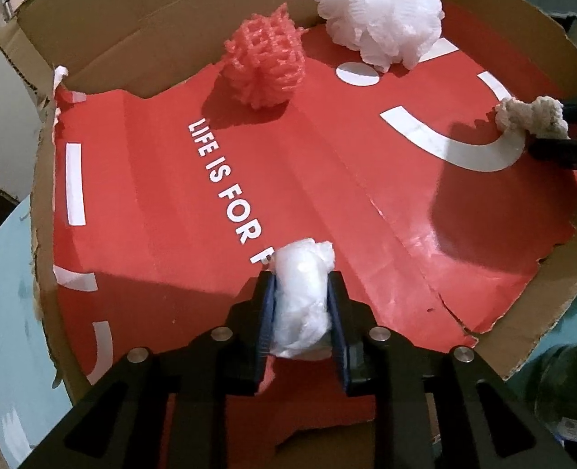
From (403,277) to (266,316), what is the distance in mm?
70

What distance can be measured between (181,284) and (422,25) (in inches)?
8.54

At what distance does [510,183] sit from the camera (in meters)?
0.13

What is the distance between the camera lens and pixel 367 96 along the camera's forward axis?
16.3cm

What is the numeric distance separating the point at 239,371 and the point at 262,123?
142 millimetres

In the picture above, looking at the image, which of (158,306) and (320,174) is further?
(320,174)

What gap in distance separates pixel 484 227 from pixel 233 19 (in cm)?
22.2

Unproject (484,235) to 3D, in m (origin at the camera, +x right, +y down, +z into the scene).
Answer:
(0.106, 0.003, 0.125)

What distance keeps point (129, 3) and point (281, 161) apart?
15.1cm

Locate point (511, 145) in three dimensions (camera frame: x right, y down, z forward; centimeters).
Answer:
(15.5, -5.8, 14.1)

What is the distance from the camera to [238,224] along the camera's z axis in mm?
144

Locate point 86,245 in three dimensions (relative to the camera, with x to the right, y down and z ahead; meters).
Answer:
(-0.100, 0.008, 0.112)

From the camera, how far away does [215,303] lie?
0.13 m

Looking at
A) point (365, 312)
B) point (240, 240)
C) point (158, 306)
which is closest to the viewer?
point (365, 312)

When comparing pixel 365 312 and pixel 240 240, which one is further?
pixel 240 240

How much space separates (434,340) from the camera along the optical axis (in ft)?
0.36

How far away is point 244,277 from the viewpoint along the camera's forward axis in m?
0.13

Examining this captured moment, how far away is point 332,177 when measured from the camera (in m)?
0.15

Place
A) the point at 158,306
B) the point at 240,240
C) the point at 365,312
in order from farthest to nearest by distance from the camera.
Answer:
the point at 240,240, the point at 158,306, the point at 365,312

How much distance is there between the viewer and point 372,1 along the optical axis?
0.13 meters

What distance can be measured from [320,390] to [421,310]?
59mm

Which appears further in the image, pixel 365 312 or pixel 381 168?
pixel 381 168

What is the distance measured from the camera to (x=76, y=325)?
3.34 inches
